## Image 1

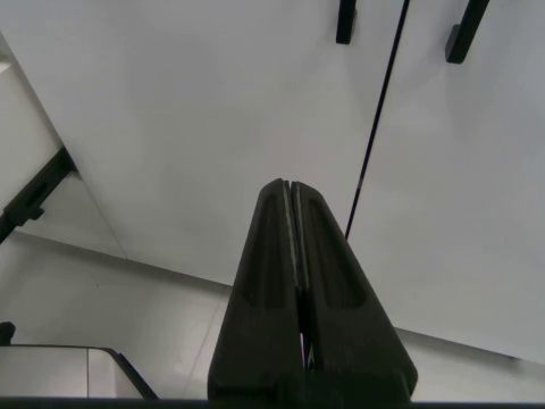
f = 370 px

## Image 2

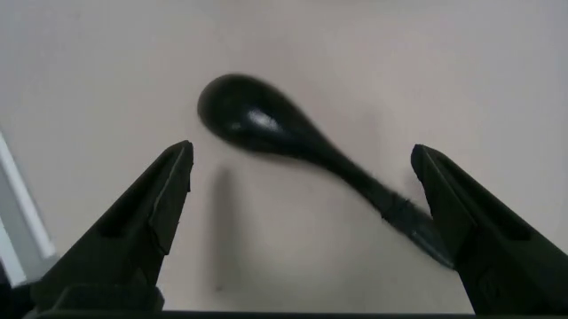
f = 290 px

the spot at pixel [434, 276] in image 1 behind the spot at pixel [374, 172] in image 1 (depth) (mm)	106
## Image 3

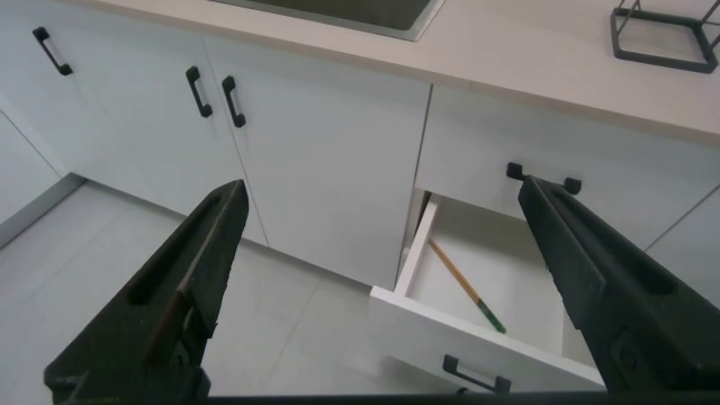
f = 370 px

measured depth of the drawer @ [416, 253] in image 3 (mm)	640
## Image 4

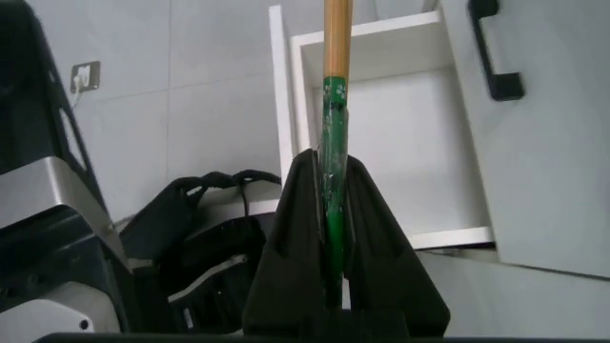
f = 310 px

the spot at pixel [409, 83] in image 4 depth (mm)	584
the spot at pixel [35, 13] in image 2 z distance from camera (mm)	210
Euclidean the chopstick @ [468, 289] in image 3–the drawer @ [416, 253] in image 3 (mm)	182
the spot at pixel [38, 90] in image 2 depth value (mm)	195
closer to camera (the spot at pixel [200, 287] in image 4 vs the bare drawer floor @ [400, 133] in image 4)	bare drawer floor @ [400, 133] in image 4
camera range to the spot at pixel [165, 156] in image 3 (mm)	944
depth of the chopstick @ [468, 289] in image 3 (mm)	744
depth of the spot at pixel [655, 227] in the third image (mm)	555
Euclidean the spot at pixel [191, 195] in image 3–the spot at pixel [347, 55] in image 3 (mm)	708
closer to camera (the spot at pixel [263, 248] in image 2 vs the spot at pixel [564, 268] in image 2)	spot at pixel [564, 268] in image 2
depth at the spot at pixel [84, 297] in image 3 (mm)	1108
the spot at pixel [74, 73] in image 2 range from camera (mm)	203
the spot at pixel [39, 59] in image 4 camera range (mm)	300
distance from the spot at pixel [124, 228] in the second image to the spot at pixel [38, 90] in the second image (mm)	175
